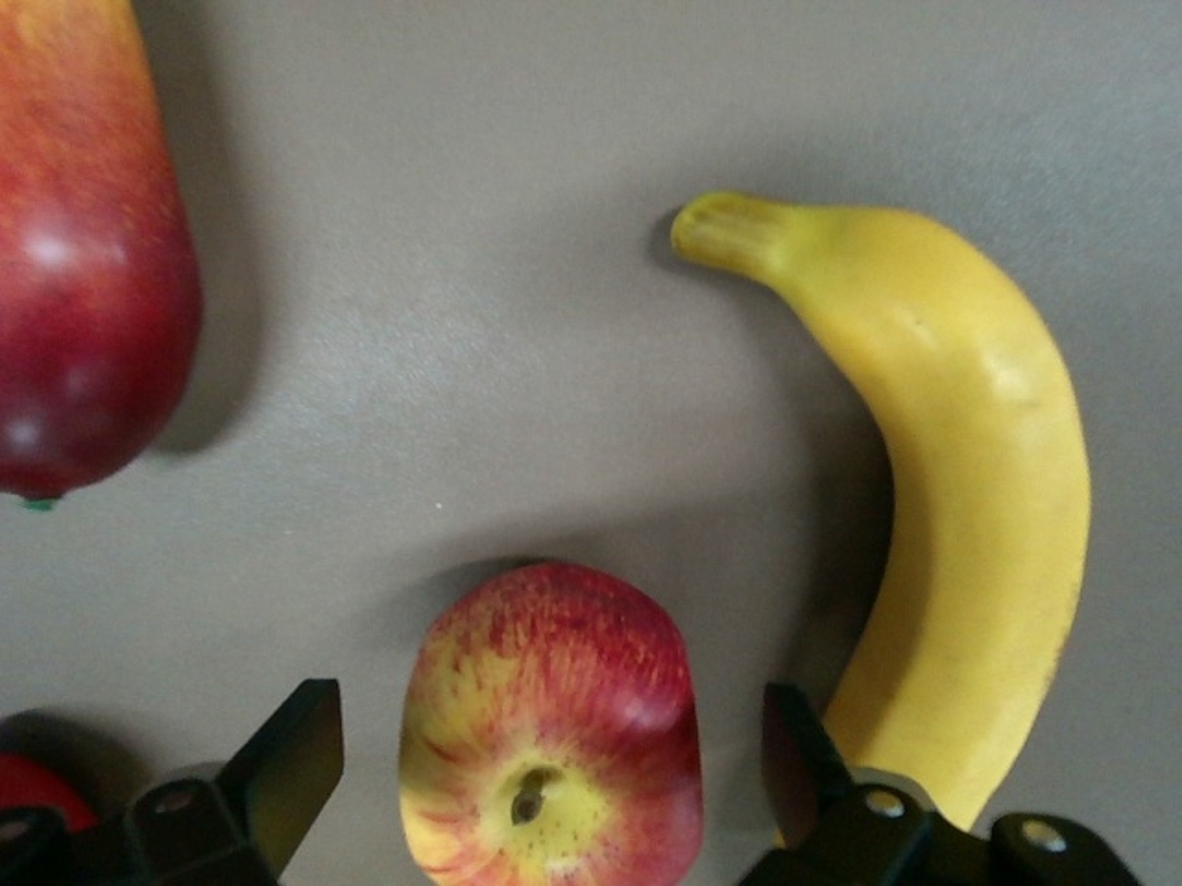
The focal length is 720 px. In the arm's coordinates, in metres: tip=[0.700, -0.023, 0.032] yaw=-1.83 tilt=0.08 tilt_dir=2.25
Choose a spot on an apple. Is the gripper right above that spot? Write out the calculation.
Apple: pixel (551, 761)
Going straight down, the gripper lands at: (551, 721)
Gap right in the image ≈ 0.004 m
Gap up in the image ≈ 0.006 m, after correcting for the viewing angle (in raw pixels, the point is below the landing spot)
Image right, in the arm's axes = (cos(yaw), sin(yaw)) = (cos(-1.83), sin(-1.83)) = (-0.256, -0.967)
Image up, in the arm's axes = (-sin(yaw), cos(yaw)) = (0.967, -0.256)
Move = gap right * image right + gap up * image up = 0.004 * (-0.256, -0.967) + 0.006 * (0.967, -0.256) = (0.005, -0.005) m
Target = tip + move = (0.700, -0.023) + (0.005, -0.005) = (0.705, -0.028) m
Length of the move = sqrt(0.005^2 + (-0.005)^2) = 0.007 m
Lined up (within 0.02 m)? 0.007 < 0.02, so yes
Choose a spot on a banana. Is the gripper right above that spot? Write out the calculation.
Banana: pixel (953, 364)
Going straight down, the gripper lands at: (551, 721)
Gap right in the image ≈ 0.086 m
Gap up in the image ≈ 0.080 m
Image right, in the arm's axes = (cos(yaw), sin(yaw)) = (cos(-1.83), sin(-1.83)) = (-0.256, -0.967)
Image up, in the arm's axes = (-sin(yaw), cos(yaw)) = (0.967, -0.256)
Move = gap right * image right + gap up * image up = 0.086 * (-0.256, -0.967) + 0.080 * (0.967, -0.256) = (0.055, -0.104) m
Target = tip + move = (0.700, -0.023) + (0.055, -0.104) = (0.755, -0.127) m
Length of the move = sqrt(0.055^2 + (-0.104)^2) = 0.118 m
Lined up (within 0.02 m)? 0.118 >= 0.02, so no
